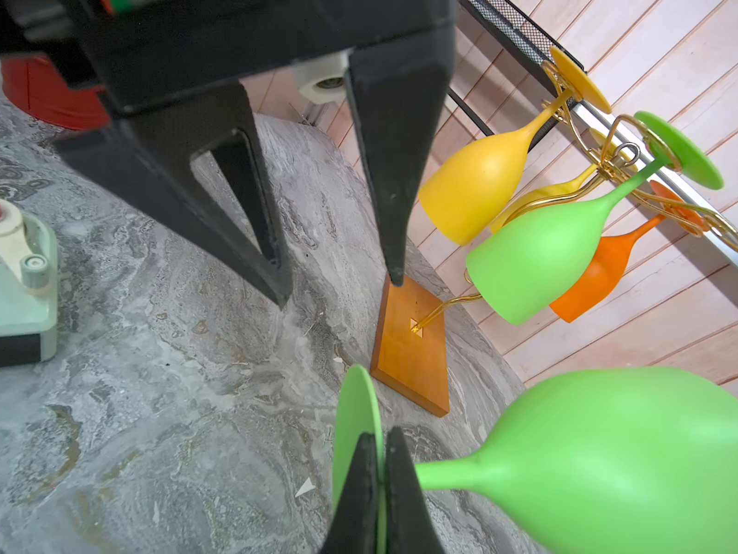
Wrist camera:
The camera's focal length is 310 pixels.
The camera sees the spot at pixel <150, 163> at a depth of eight centimetres.
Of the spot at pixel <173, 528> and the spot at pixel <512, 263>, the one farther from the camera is the spot at pixel <512, 263>.
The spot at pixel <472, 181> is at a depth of thirty-one centimetres.
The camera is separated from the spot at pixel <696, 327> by forty-nine centimetres.
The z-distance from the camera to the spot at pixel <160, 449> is twenty-four centimetres.
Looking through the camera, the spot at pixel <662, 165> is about twenty-two centimetres away.
